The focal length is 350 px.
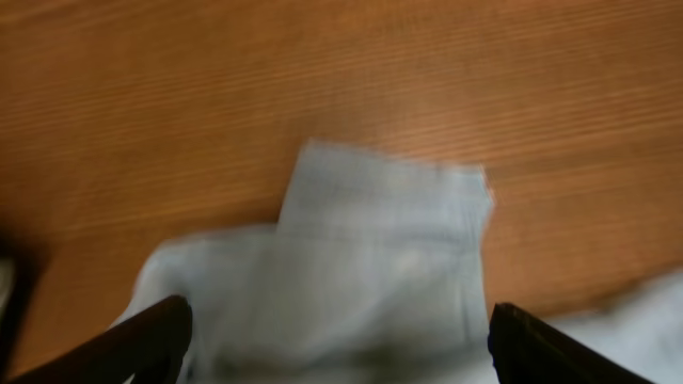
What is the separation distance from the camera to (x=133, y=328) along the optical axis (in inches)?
2.84

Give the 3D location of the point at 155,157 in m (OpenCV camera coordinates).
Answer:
(-0.099, -0.019, 0.182)

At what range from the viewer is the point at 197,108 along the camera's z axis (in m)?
0.184

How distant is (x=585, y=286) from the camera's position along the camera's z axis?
0.174m

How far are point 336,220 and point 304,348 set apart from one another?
0.066 metres

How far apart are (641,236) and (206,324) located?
0.227m

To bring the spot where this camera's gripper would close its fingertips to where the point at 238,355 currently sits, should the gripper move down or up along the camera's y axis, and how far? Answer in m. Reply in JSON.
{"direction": "down", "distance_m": 0.049}

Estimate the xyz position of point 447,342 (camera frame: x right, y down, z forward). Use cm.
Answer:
(5.3, 7.5, 17.3)

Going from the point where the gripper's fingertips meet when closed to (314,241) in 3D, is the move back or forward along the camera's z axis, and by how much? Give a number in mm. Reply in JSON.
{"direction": "forward", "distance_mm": 82}

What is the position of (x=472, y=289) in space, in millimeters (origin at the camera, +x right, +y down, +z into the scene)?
(66, 49, 175)

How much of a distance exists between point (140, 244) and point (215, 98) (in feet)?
0.282

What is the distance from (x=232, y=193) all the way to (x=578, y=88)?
191 mm

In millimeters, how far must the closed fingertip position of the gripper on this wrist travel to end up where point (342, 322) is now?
85

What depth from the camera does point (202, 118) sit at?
18.4cm

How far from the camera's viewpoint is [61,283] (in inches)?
6.99

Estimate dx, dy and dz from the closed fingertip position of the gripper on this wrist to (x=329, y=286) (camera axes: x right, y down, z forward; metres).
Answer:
(-0.005, 0.014, 0.081)

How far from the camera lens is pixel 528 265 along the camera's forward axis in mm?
175

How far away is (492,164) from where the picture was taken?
179 millimetres

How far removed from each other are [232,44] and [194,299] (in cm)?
13.6

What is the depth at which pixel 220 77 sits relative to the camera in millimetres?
185

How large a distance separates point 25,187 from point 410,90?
211mm

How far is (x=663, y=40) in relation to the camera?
184mm
